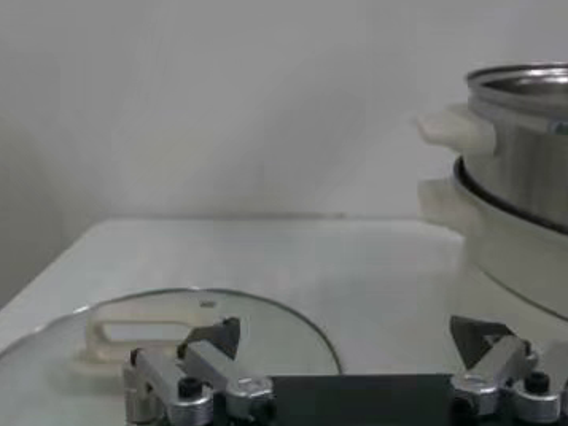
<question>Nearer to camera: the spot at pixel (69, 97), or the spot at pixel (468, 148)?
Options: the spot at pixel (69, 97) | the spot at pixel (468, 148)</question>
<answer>the spot at pixel (468, 148)</answer>
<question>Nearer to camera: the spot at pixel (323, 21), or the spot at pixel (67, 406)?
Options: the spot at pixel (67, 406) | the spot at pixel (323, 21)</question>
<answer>the spot at pixel (67, 406)</answer>
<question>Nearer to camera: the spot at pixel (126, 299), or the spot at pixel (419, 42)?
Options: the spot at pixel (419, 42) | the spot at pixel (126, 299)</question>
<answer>the spot at pixel (126, 299)</answer>
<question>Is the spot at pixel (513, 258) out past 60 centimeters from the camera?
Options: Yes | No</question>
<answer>No</answer>
